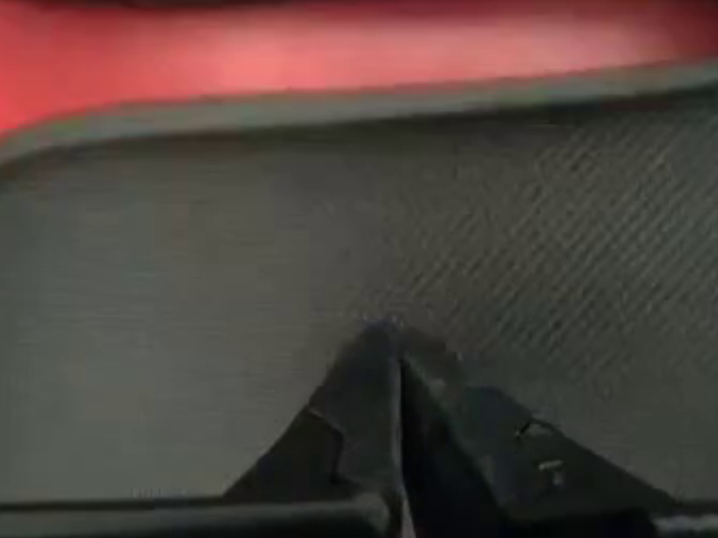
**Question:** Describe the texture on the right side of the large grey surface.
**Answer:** fine diagonal ridges

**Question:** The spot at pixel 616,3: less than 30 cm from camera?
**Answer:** Yep

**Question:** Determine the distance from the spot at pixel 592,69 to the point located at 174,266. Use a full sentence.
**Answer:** From the spot at pixel 592,69 to the point located at 174,266 it is 7.6 cm.

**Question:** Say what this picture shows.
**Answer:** A blurry close-up of a dark grey, partly textured surface with a raised rim, a red area beyond it, and dark gripper fingers at the bottom.

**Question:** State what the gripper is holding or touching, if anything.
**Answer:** Nothing can be seen held in the gripper, and it's unclear whether its tips touch the grey surface.

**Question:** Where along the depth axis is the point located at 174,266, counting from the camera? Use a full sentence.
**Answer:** The camera sees the point located at 174,266 at a depth of 12.1 cm.

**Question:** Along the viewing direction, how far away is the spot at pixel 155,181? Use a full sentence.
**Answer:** The spot at pixel 155,181 lies at roughly 11.8 cm from the camera.

